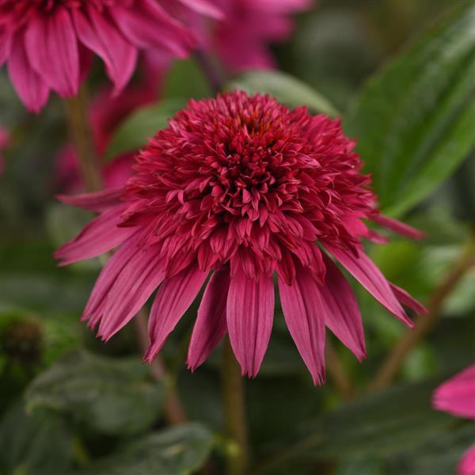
From where this photo was taken, how far away is the flower center pompom at (247, 187)? -> roughly 23.8 cm
Identify whichever of the point at (330, 146) and the point at (15, 359) lies farther from the camera. -> the point at (15, 359)
Camera-to-point at (298, 243) range? -> roughly 23.0 cm
Roughly how far is the flower center pompom at (247, 187) from the drooping petal at (306, 320) in the actual scene? -> roughly 3.2 cm
what is distance of the drooping petal at (306, 320) to the camera -> roughly 23.1 cm
How much distance separates the camera from the point at (221, 180)? -> roughly 23.6 cm
